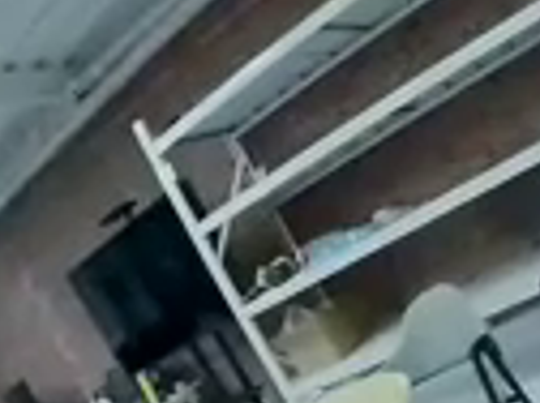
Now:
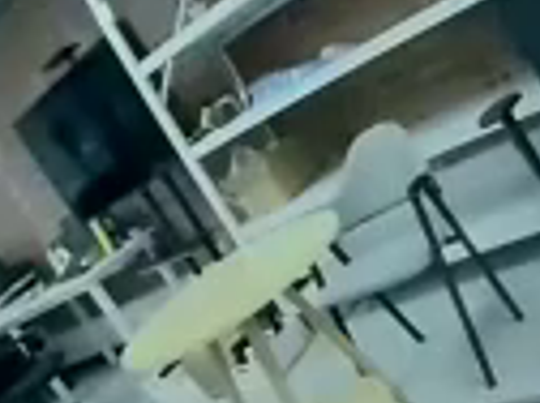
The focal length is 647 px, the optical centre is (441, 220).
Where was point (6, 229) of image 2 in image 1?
[49, 376]
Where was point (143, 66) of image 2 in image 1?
[202, 225]
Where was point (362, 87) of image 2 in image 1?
[416, 251]
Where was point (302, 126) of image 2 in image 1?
[355, 288]
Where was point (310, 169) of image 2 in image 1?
[362, 329]
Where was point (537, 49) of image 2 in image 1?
out of view
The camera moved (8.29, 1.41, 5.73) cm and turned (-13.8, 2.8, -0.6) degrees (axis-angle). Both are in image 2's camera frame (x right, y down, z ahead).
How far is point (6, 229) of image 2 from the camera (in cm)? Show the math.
Match in image 1: (49, 376)
Lens distortion: too large to triangulate
Estimated depth ≈ 438.2 cm
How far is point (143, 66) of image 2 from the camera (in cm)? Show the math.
Match in image 1: (202, 225)
Lens distortion: too large to triangulate
Estimated depth ≈ 256.4 cm
